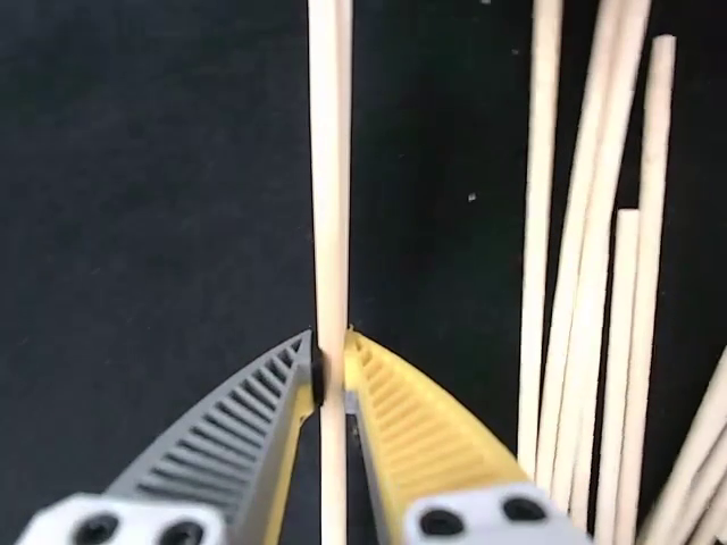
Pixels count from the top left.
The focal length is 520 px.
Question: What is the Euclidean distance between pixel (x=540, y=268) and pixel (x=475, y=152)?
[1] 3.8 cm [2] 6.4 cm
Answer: 1

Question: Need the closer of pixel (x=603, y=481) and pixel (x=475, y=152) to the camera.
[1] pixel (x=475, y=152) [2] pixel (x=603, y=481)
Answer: 1

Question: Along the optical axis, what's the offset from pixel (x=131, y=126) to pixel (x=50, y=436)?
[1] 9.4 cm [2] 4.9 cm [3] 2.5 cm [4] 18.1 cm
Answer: 3

